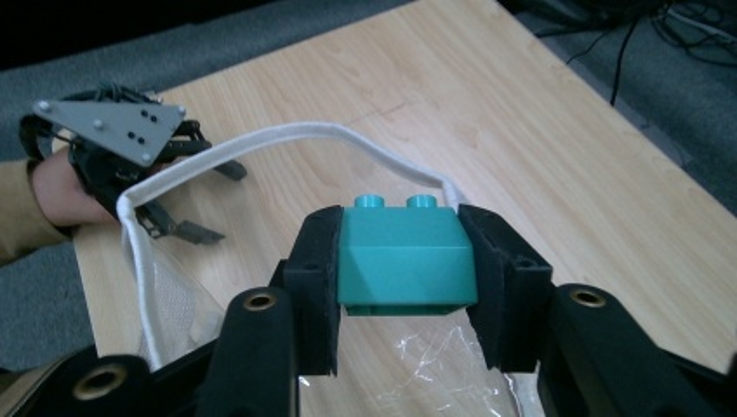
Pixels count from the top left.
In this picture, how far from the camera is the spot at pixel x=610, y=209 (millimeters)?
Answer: 389 mm
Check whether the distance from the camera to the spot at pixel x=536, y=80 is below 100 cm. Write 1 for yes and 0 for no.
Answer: 1
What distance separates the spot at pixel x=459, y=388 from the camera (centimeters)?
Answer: 31.1 cm
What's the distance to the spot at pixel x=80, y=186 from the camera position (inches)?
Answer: 13.0 in
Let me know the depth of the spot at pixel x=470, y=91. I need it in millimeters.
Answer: 460 mm
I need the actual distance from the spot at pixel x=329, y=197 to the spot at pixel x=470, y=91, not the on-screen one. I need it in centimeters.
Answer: 22.1 cm
